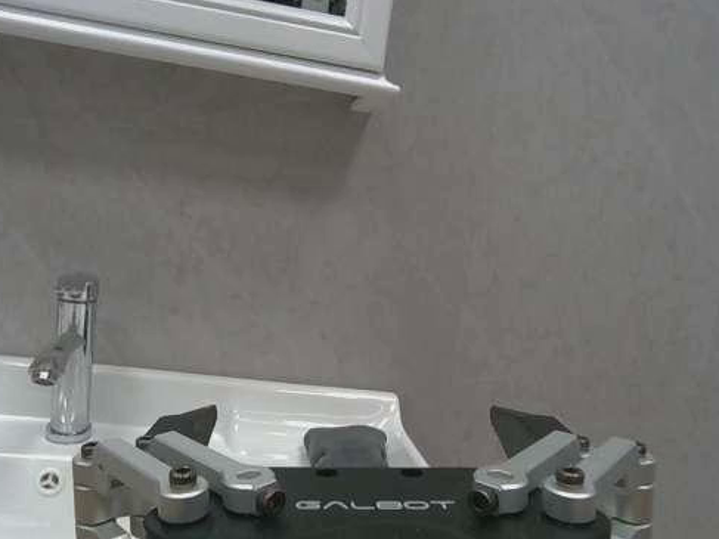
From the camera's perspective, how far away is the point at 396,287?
0.79 metres

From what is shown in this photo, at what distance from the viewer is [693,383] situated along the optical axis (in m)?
0.90

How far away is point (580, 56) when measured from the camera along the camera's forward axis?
0.81 m

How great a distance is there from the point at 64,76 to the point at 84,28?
0.428ft

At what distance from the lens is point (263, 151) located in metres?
0.73

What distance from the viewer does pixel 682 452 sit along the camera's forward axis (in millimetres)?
914

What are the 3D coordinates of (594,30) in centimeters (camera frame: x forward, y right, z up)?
(80.5, 31.7, 32.4)

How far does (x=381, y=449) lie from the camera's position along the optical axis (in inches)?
25.37

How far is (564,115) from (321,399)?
0.51 m

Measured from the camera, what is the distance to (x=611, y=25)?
809 millimetres

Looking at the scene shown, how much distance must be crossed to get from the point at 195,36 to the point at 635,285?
0.69 metres

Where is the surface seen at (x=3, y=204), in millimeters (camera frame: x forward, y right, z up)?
(671, -429, 79)

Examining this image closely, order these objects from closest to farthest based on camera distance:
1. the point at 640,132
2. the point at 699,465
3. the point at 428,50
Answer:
the point at 428,50
the point at 640,132
the point at 699,465

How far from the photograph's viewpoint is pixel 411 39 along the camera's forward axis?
754 millimetres

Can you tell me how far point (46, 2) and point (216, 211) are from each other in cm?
28.6

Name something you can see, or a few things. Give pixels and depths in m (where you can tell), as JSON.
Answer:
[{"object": "dark towel", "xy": [347, 443], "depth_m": 0.640}, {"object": "chrome faucet", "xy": [70, 361]}]

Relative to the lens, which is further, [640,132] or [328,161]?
[640,132]

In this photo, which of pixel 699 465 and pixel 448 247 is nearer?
pixel 448 247
